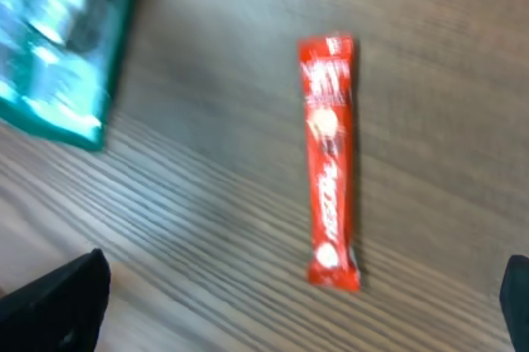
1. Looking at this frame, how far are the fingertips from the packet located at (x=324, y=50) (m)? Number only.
0.167
